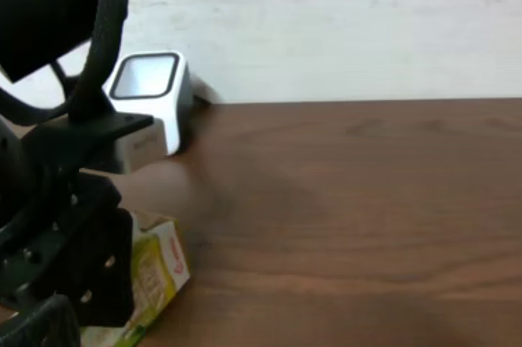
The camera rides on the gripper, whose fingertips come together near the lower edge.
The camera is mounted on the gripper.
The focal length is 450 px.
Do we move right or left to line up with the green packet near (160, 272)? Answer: left
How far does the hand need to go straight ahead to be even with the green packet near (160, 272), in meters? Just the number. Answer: 0.173
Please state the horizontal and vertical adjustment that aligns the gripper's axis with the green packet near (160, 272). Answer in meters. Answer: left: 0.093, down: 0.119
